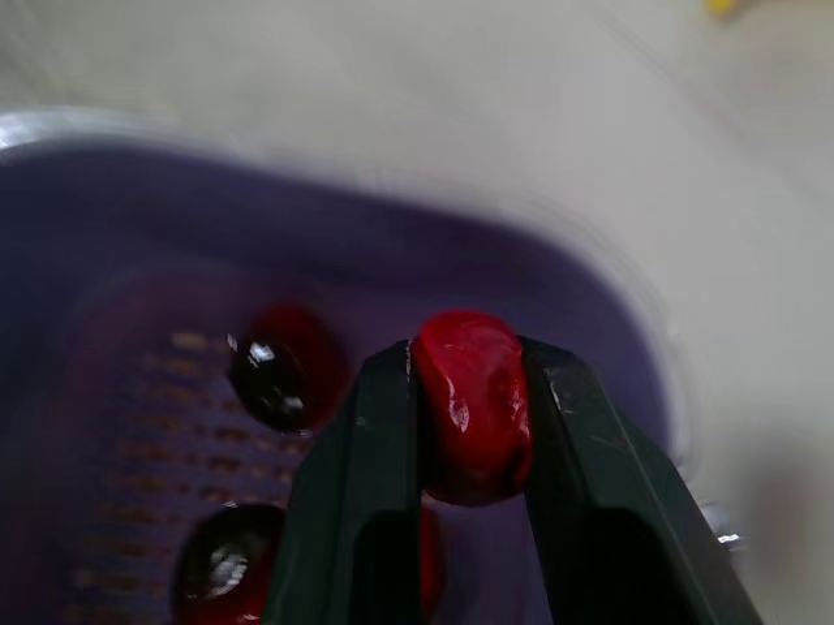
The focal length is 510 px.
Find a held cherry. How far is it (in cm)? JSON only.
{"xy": [472, 405], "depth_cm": 7.1}
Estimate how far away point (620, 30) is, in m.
0.209
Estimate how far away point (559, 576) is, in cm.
6.5
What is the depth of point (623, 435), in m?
0.064
